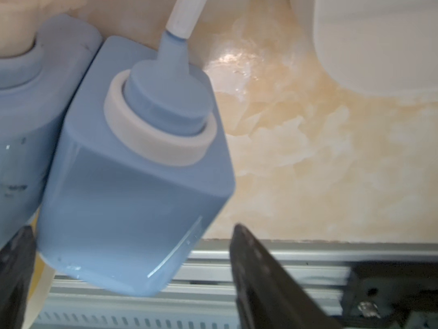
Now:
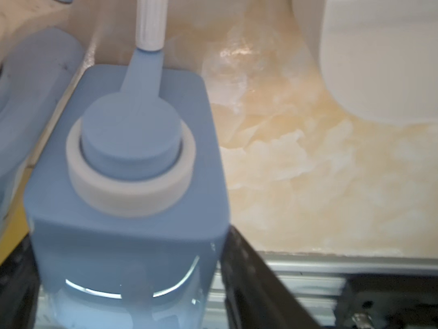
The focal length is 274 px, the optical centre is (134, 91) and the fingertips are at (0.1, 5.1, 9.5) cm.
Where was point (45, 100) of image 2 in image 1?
[72, 71]
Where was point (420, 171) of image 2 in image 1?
[415, 154]
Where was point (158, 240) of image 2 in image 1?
[180, 188]
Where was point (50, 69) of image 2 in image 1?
[74, 46]
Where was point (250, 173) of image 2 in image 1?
[255, 160]
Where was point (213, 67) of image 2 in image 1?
[219, 57]
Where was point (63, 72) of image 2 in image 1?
[85, 51]
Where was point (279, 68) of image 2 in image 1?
[280, 56]
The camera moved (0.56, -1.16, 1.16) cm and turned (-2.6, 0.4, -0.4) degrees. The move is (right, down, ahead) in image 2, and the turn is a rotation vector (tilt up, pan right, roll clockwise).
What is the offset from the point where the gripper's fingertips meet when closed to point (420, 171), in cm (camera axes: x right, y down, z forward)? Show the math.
In image 1: (415, 154)
Lens distortion: small
Without the rotation = (415, 154) rotated by (2.6, -0.4, 0.4) degrees = (408, 143)
Disparity in y = 143 − 171 = -28 px
Pixels from centre = 143 − 91 = 52 px
Depth = (focal length × move down − pixels from centre × move ahead) ÷ disparity = (274 × (-1.16) − 52 × 1.16) ÷ (-28) = (-317.84 − 60.32) ÷ (-28) = -378.16 ÷ (-28) = 13.5 cm
Right of the camera ≈ 14.2 cm
Down from the camera ≈ 3.7 cm
From the fingertips = (right, down, depth) − fingertips = (14.2, 3.7, 13.5) − (0.1, 5.1, 9.5) = (14.1, -1.4, 4.0) cm
Would the fingertips close on that exact spot? no
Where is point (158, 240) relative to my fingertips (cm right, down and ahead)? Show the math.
In image 1: (180, 188)
Lens distortion: small
Without the rotation = (180, 188) rotated by (2.6, -0.4, 0.4) degrees = (177, 174)
Disparity in y = 174 − 240 = -66 px
Pixels from centre = 174 − 91 = 83 px
Depth = (focal length × move down − pixels from centre × move ahead) ÷ disparity = (274 × (-1.16) − 83 × 1.16) ÷ (-66) = (-317.84 − 96.28) ÷ (-66) = -414.12 ÷ (-66) = 6.3 cm
Right of the camera ≈ 0.6 cm
Down from the camera ≈ 3.2 cm
From the fingertips = (right, down, depth) − fingertips = (0.6, 3.2, 6.3) − (0.1, 5.1, 9.5) = (0.5, -1.9, -3.2) cm
Would the fingertips close on that exact spot? no
